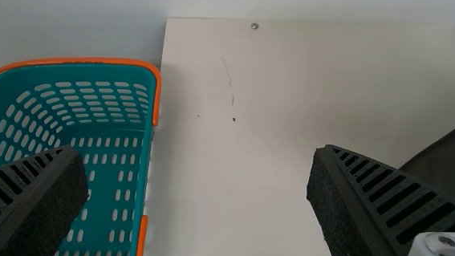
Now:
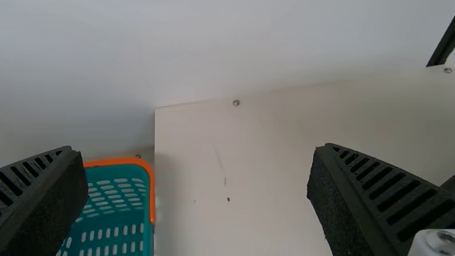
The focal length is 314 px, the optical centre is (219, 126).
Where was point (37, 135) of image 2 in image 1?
[33, 27]
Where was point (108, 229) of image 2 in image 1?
[100, 138]
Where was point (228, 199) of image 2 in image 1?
[233, 119]
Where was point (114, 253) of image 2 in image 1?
[103, 163]
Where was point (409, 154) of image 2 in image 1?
[424, 105]
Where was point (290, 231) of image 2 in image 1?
[294, 158]
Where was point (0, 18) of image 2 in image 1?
out of view
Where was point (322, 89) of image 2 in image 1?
[346, 28]
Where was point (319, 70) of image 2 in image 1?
[349, 5]
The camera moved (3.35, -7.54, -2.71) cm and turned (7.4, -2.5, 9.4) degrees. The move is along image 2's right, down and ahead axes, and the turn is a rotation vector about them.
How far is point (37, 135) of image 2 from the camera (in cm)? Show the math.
Match in image 1: (33, 27)
Lens distortion: small
Corrected for the turn = (33, 27) rotated by (-7.4, 2.5, -9.4) degrees = (46, 100)
Disparity in y = 100 - 135 = -35 px
Pixels from centre = 100 - 126 = -26 px
Depth = (focal length · move down - pixels from centre · move ahead) / disparity = (314 · (-7.54) - (-26) · (-2.71)) / (-35) = (-2367.56 - 70.46) / (-35) = -2438.02 / (-35) = 69.7 cm
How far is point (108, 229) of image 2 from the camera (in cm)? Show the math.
Match in image 1: (100, 138)
Lens distortion: small
Corrected for the turn = (100, 138) rotated by (-7.4, 2.5, -9.4) degrees = (120, 197)
Disparity in y = 197 - 229 = -32 px
Pixels from centre = 197 - 126 = 71 px
Depth = (focal length · move down - pixels from centre · move ahead) / disparity = (314 · (-7.54) - 71 · (-2.71)) / (-32) = (-2367.56 - (-192.41)) / (-32) = -2175.15 / (-32) = 68.0 cm
